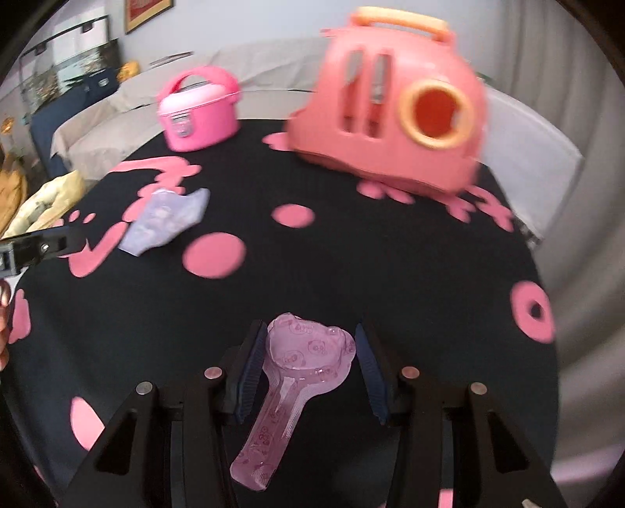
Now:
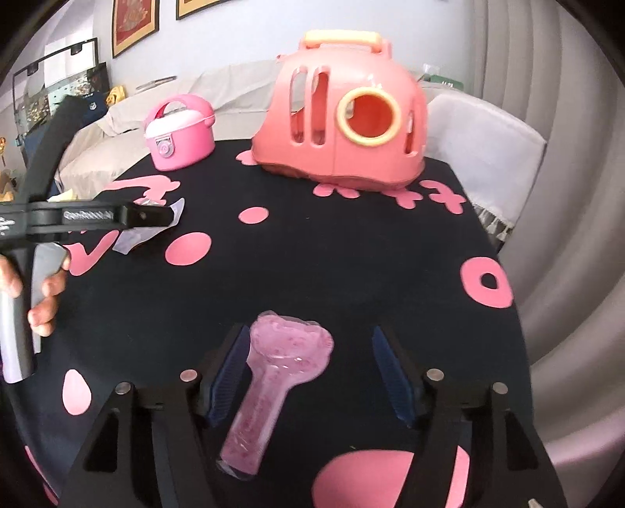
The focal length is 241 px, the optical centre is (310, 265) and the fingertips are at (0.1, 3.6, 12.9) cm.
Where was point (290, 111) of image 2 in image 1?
[340, 96]
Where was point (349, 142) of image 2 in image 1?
[409, 139]
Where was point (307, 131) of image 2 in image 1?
[359, 121]
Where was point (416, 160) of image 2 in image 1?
[472, 166]
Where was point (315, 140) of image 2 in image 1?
[367, 132]
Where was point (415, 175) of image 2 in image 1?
[467, 182]
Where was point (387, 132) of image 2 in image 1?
[449, 133]
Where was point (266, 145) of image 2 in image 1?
[307, 131]
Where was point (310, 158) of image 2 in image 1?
[360, 151]
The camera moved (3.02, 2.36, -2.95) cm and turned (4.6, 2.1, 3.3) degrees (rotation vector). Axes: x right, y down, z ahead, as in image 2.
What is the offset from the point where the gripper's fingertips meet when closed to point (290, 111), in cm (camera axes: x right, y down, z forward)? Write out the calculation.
Same point in image 1: (340, 96)
Lens distortion: too large to triangulate
Estimated depth ≈ 20.0 cm
Right of the camera ≈ -1.9 cm
Down from the camera ≈ -15.0 cm
Offset = (right, down, depth) − fingertips = (-1.9, -15.0, 20.0) − (0.1, 3.6, 12.9) = (-2.0, -18.6, 7.1) cm
Between the fingers? no
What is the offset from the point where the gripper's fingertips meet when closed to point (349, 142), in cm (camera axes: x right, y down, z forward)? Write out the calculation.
Same point in image 1: (409, 139)
Lens distortion: too large to triangulate
Estimated depth ≈ 20.1 cm
Right of the camera ≈ 3.6 cm
Down from the camera ≈ -11.4 cm
Offset = (right, down, depth) − fingertips = (3.6, -11.4, 20.1) − (0.1, 3.6, 12.9) = (3.5, -15.0, 7.2) cm
Between the fingers? no
